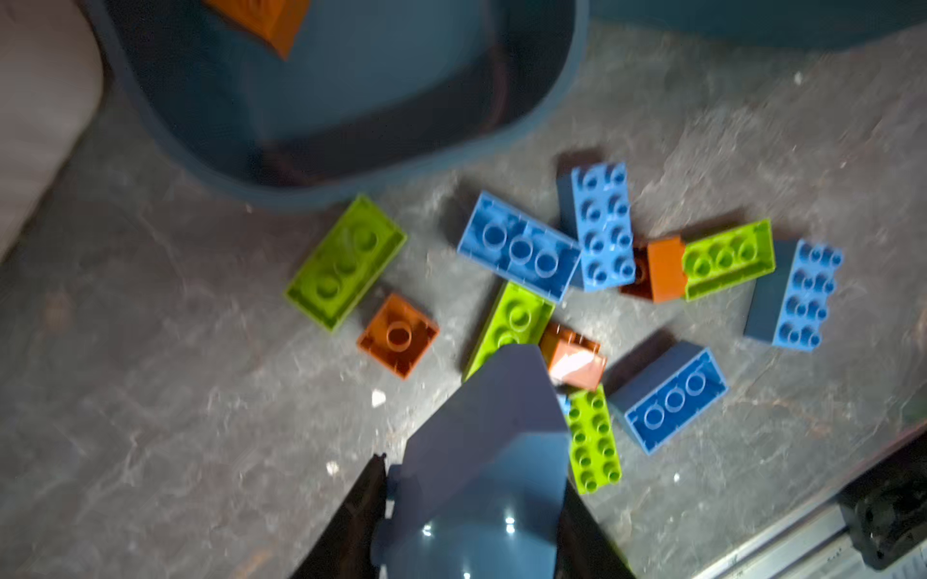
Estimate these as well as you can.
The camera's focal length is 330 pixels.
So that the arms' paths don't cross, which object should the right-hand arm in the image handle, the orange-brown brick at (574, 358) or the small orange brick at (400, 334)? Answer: the orange-brown brick
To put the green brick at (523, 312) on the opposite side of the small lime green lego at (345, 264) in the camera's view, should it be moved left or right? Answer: left
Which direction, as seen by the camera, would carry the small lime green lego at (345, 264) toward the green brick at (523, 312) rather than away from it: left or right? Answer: right
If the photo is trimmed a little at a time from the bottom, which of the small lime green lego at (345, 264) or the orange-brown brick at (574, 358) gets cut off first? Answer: the orange-brown brick
